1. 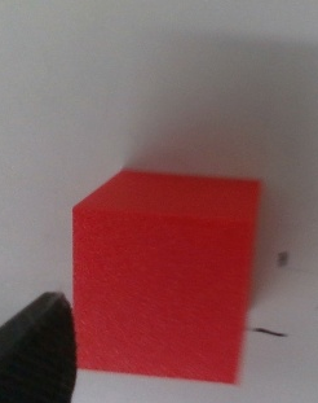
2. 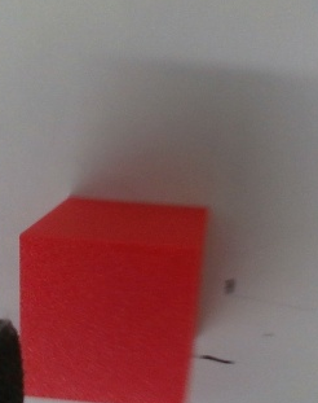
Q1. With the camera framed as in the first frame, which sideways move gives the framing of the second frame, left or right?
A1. Right.

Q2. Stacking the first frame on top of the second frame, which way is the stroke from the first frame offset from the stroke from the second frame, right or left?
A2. Right.

